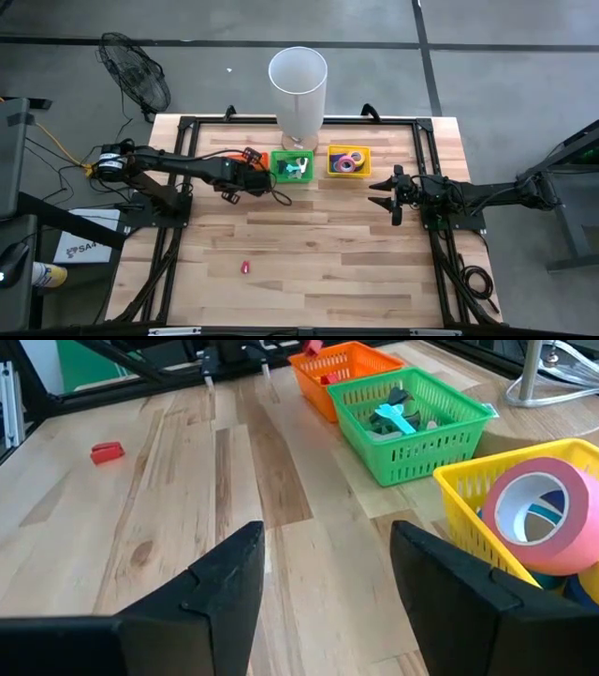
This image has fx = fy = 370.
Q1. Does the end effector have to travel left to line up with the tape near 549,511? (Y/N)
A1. N.

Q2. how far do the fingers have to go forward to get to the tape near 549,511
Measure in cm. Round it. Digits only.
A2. 12

